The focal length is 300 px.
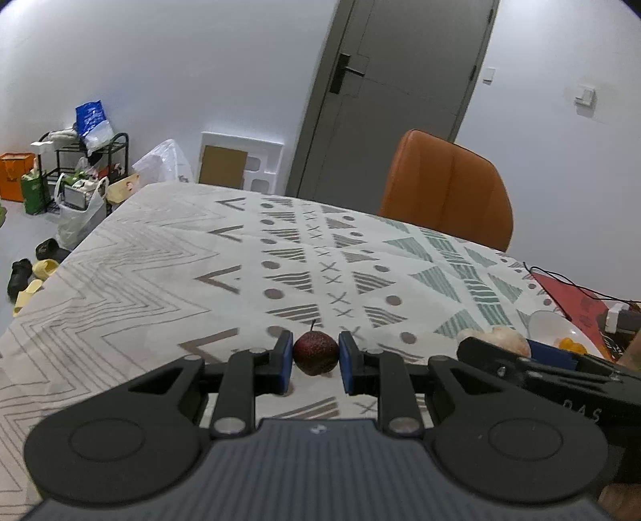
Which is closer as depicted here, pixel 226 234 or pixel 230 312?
pixel 230 312

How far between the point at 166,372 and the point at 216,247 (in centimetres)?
22.4

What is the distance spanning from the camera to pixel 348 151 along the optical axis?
150.4 centimetres

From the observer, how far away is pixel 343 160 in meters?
1.532

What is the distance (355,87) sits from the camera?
51.53 inches

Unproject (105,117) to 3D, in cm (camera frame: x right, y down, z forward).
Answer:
(-118.0, -83.4, 118.4)

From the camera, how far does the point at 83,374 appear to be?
0.140 m

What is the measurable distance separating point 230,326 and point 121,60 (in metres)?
1.720

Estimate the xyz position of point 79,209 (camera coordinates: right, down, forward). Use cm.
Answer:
(-115.8, -28.6, 108.7)

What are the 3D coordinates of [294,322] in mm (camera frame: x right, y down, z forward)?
(-19, 44, 235)

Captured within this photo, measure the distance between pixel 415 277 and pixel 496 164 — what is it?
3.916 feet

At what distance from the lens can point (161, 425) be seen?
54mm

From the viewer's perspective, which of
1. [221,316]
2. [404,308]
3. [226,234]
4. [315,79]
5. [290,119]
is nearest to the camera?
[221,316]

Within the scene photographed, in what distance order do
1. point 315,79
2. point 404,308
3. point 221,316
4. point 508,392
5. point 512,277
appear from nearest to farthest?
point 508,392 < point 221,316 < point 404,308 < point 512,277 < point 315,79

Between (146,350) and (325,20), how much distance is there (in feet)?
5.127

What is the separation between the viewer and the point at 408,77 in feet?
4.193

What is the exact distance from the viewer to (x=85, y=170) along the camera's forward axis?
1.165 metres

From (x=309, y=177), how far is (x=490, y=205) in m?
1.044

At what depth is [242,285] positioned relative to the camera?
0.254 metres

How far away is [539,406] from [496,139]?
4.918ft

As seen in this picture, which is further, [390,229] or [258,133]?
[258,133]

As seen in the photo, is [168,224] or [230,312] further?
[168,224]

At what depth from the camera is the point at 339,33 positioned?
1131 mm
